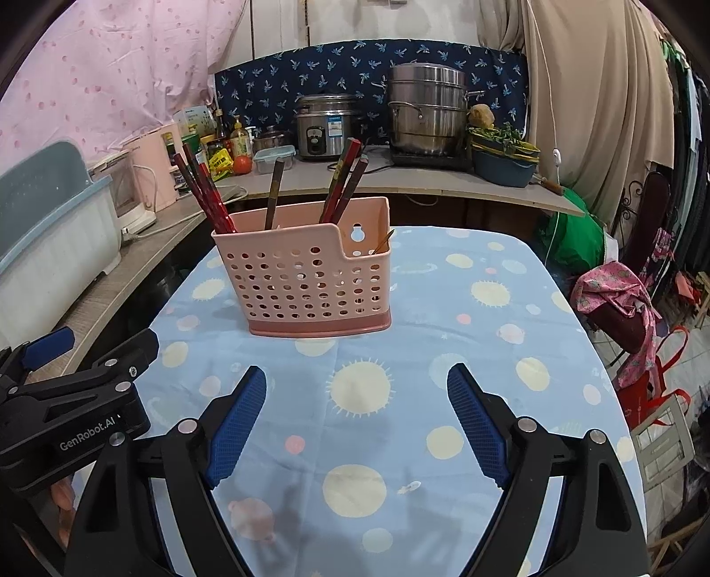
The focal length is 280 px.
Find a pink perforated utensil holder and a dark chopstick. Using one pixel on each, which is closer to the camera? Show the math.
Pink perforated utensil holder: pixel (304, 277), depth: about 28.1 cm
Dark chopstick: pixel (279, 163), depth: about 18.6 cm
Comparison: 18.6 < 28.1
Closer to the camera: dark chopstick
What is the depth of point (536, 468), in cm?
5.3
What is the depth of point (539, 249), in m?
0.851
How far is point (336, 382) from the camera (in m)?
0.281
